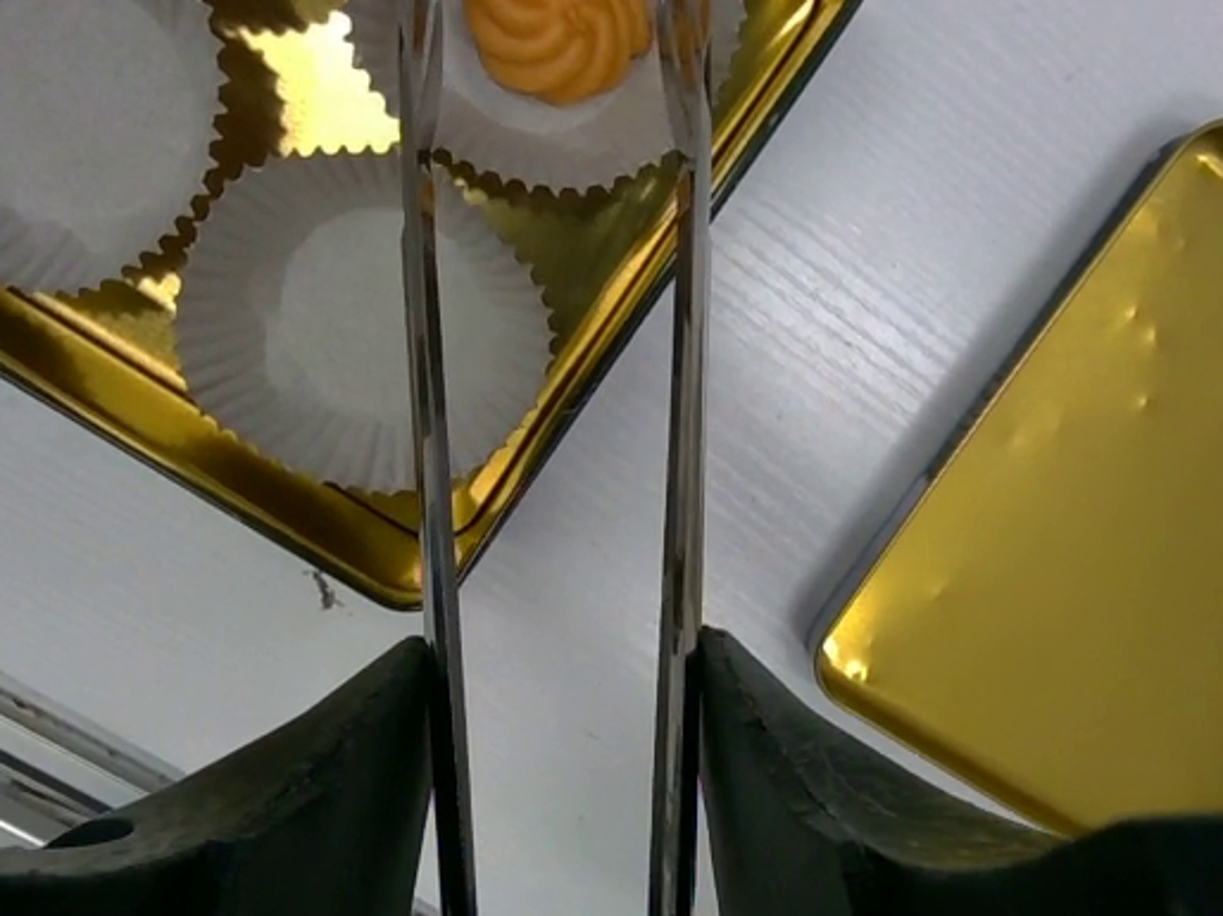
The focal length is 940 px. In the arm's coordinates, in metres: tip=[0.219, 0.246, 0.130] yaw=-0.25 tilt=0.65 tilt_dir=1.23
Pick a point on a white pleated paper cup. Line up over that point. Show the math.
White pleated paper cup: at (32, 96)
Going straight down, the gripper lands at: (554, 515)
Gap right in the image ≈ -0.112 m
Gap up in the image ≈ 0.100 m
Image right, in the arm's axes = (cos(yaw), sin(yaw)) = (cos(-0.25), sin(-0.25)) = (0.969, -0.247)
Image up, in the arm's axes = (-sin(yaw), cos(yaw)) = (0.247, 0.969)
Move = gap right × image right + gap up × image up = -0.112 × (0.969, -0.247) + 0.100 × (0.247, 0.969) = (-0.084, 0.125) m
Goal = tip + move = (0.219, 0.246) + (-0.084, 0.125) = (0.135, 0.371) m
Length of the move = √((-0.084)² + 0.125²) = 0.151 m
Lined up before moving (within 0.02 m)? 0.151 ≥ 0.02, so no
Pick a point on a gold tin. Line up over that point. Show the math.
Gold tin: at (1100, 615)
Going straight down, the gripper lands at: (554, 515)
Gap right in the image ≈ 0.155 m
Gap up in the image ≈ -0.033 m
Image right, in the arm's axes = (cos(yaw), sin(yaw)) = (cos(-0.25), sin(-0.25)) = (0.969, -0.247)
Image up, in the arm's axes = (-sin(yaw), cos(yaw)) = (0.247, 0.969)
Move = gap right × image right + gap up × image up = 0.155 × (0.969, -0.247) + (-0.033) × (0.247, 0.969) = (0.142, -0.070) m
Goal = tip + move = (0.219, 0.246) + (0.142, -0.070) = (0.361, 0.176) m
Length of the move = √(0.142² + (-0.070)²) = 0.158 m
Lined up before moving (within 0.02 m)? 0.158 ≥ 0.02, so no
